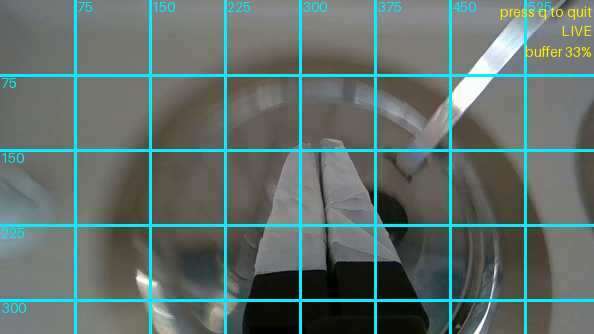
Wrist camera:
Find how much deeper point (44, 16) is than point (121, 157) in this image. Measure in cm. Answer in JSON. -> {"value_cm": 4.7}
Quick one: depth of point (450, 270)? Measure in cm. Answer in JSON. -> {"value_cm": 26.2}
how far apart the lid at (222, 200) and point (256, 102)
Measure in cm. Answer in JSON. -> {"value_cm": 9.9}
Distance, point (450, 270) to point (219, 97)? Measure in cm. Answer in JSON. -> {"value_cm": 24.5}
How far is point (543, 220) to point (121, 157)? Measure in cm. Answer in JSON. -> {"value_cm": 35.3}
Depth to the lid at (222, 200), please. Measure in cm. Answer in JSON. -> {"value_cm": 27.7}
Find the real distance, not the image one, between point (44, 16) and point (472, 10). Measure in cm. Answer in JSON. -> {"value_cm": 42.9}
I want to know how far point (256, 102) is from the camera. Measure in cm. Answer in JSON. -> {"value_cm": 31.8}
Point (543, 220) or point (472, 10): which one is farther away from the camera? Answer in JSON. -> {"value": "point (472, 10)"}
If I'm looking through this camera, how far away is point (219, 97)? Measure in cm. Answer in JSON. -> {"value_cm": 31.5}
